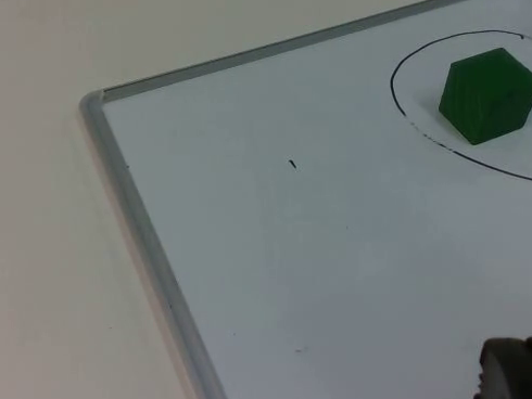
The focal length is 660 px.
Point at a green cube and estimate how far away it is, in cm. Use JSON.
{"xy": [490, 94], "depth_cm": 50.1}
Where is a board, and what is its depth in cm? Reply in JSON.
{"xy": [338, 249], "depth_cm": 46.8}
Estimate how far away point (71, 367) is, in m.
0.410
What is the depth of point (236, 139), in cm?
54.5
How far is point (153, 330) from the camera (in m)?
0.426
